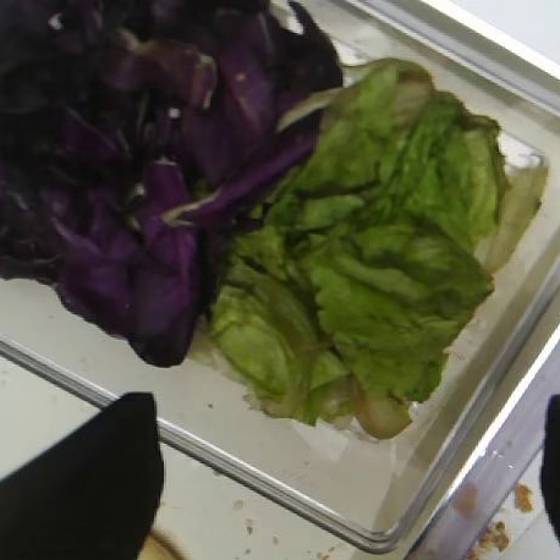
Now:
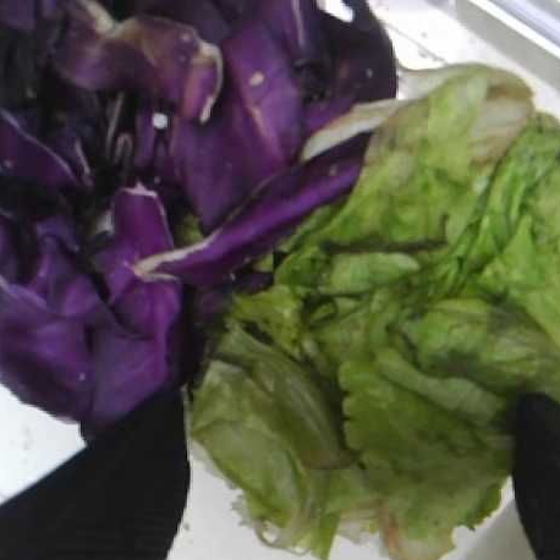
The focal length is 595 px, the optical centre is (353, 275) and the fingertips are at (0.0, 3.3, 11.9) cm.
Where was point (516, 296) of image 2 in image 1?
[430, 216]
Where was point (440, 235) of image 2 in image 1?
[375, 177]
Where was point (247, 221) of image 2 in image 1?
[241, 179]
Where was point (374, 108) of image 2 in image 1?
[326, 93]
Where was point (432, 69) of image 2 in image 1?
[363, 64]
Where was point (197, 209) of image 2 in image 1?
[205, 173]
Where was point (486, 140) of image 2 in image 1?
[402, 111]
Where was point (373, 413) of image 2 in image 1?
[337, 303]
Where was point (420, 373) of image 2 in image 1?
[364, 266]
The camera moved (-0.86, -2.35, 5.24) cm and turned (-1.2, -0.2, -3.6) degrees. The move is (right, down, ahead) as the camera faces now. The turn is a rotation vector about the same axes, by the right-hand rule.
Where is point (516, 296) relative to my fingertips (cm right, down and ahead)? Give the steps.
Same point in image 1: (430, 216)
Lens distortion: small
With the camera's turn undone = (430, 216) rotated by (1.2, 0.2, 3.6) degrees = (436, 208)
Shift in y = 208 − 296 = -88 px
Pixels from centre = 208 − 275 = -67 px
Depth = (focal length × move down − pixels from centre × move ahead) / shift = (595 × (-2.35) − (-67) × 5.24) / (-88) = (-1398.25 − (-351.08)) / (-88) = -1047.17 / (-88) = 11.9 cm
Right of the camera = (x − centre x) × depth / focal length = (516 − 353) × 11.9 / 595 = 3.3 cm
Down from the camera = (y − centre y) × depth / focal length = (296 − 275) × 11.9 / 595 = 0.4 cm
From the fingertips = (right, down, depth) − fingertips = (3.3, 0.4, 11.9) − (0.0, 3.3, 11.9) = (3.3, -2.9, 0.0) cm
Between the fingers? no
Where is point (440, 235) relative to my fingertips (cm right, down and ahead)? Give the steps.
Same point in image 1: (375, 177)
Lens distortion: small
With the camera's turn undone = (375, 177) rotated by (1.2, 0.2, 3.6) degrees = (384, 166)
Shift in y = 166 − 235 = -69 px
Pixels from centre = 166 − 275 = -109 px
Depth = (focal length × move down − pixels from centre × move ahead) / shift = (595 × (-2.35) − (-109) × 5.24) / (-69) = (-1398.25 − (-571.16)) / (-69) = -827.09 / (-69) = 12.0 cm
Right of the camera = (x − centre x) × depth / focal length = (440 − 353) × 12.0 / 595 = 1.8 cm
Down from the camera = (y − centre y) × depth / focal length = (235 − 275) × 12.0 / 595 = -0.8 cm
From the fingertips = (right, down, depth) − fingertips = (1.8, -0.8, 12.0) − (0.0, 3.3, 11.9) = (1.8, -4.1, 0.1) cm
Between the fingers? no
